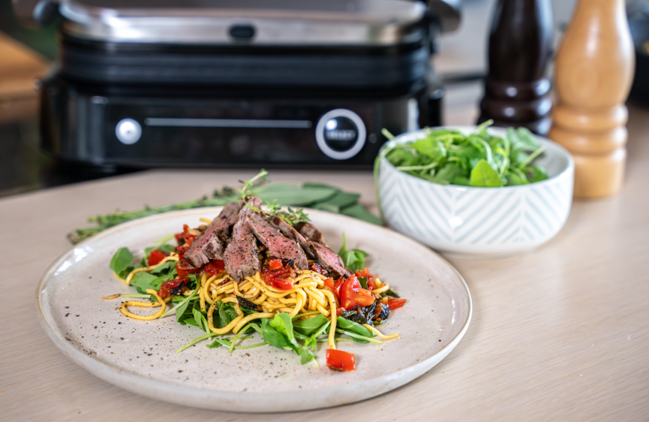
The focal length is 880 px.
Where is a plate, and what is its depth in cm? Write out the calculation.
Position in the image: (253, 366)
Opposite edges: (42, 324), (467, 327)
Apparent span = sqrt((467 - 42)^2 + (327 - 324)^2) = 425 px
Actual span ≈ 25.6 cm
Depth = focal length * actual span / apparent span = 880 * 25.6 / 425 = 53.0 cm
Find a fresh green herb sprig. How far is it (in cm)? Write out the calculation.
Position in the image: (262, 191)
Opposite edges: (67, 236), (358, 194)
Apparent span = sqrt((358 - 67)^2 + (236 - 194)^2) = 294 px
Actual span ≈ 23.4 cm
Depth = focal length * actual span / apparent span = 880 * 23.4 / 294 = 70.0 cm
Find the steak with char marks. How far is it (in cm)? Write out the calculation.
Position in the image: (243, 246)
Opposite edges: (237, 281), (250, 197)
Apparent span = sqrt((250 - 237)^2 + (281 - 197)^2) = 85 px
Actual span ≈ 5.5 cm
Depth = focal length * actual span / apparent span = 880 * 5.5 / 85 = 56.9 cm
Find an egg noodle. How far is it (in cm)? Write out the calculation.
Position in the image: (255, 294)
Opposite edges: (110, 296), (385, 302)
Apparent span = sqrt((385 - 110)^2 + (302 - 296)^2) = 275 px
Actual span ≈ 17.5 cm
Depth = focal length * actual span / apparent span = 880 * 17.5 / 275 = 56.0 cm
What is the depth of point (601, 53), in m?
0.71
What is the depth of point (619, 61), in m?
0.71
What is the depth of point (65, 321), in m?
0.54
